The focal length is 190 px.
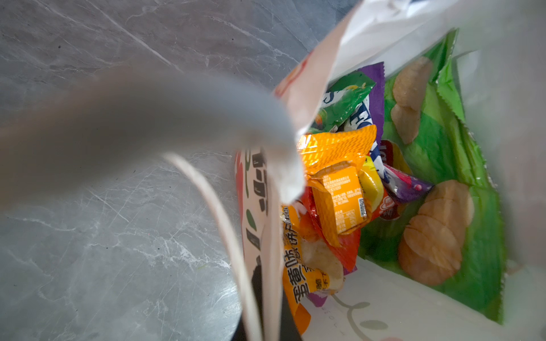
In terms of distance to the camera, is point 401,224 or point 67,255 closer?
point 401,224

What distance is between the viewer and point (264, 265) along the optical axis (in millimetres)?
84

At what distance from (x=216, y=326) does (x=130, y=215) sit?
0.643 ft

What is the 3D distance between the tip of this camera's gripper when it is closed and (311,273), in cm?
6.4

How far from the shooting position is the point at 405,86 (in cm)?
16.7

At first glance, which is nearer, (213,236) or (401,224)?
(401,224)

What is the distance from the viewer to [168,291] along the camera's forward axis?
274 millimetres

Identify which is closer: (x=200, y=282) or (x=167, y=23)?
(x=200, y=282)

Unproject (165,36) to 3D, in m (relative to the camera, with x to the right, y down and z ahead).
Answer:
(-0.167, -0.200, 0.313)

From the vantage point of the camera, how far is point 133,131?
286mm

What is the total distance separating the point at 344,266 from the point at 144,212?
273 millimetres

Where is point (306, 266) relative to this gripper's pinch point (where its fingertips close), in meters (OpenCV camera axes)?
(0.032, 0.021, 0.055)

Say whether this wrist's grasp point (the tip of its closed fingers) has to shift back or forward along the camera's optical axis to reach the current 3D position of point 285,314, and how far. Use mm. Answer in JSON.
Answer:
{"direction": "back", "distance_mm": 30}

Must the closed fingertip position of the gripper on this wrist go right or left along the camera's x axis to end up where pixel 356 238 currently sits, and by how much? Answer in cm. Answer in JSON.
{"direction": "right", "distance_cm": 7.0}

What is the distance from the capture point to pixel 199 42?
32.2cm

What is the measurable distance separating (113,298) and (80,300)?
1.55 inches

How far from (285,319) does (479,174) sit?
151 mm

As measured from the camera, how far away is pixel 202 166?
301mm

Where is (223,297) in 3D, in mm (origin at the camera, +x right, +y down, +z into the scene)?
(-65, 182, 286)

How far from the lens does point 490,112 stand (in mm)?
124

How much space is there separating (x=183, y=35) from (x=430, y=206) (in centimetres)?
39.4

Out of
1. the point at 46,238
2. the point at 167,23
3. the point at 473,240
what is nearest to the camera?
the point at 473,240

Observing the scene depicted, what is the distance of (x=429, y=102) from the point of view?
5.80 inches

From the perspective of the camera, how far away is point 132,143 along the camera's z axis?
0.937 ft

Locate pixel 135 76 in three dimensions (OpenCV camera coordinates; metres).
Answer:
(-0.205, -0.133, 0.298)

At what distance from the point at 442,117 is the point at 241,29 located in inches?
12.88

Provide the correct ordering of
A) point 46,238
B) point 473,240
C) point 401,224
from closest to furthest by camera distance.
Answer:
point 473,240, point 401,224, point 46,238
